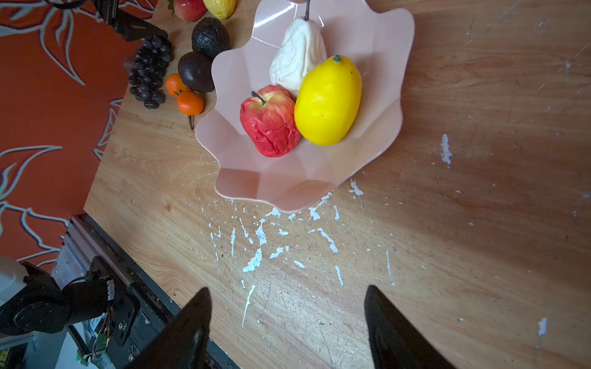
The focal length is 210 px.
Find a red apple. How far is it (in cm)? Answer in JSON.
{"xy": [268, 124], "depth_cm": 21.8}
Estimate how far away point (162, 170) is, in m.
0.413
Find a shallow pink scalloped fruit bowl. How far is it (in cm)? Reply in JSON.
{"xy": [288, 185], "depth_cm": 23.1}
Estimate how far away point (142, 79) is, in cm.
46.4
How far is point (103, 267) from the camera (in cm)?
43.1
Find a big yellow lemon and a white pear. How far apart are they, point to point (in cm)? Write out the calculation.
Big yellow lemon: at (326, 102), depth ≈ 17.8 cm
White pear: at (297, 61), depth ≈ 21.4 cm
Difference in the image plane ≈ 5.7 cm
Depth difference = 21.4 - 17.8 = 3.6 cm
Total distance = √(difference in the image plane² + depth difference²) = √(5.7² + 3.6²) = 6.7 cm
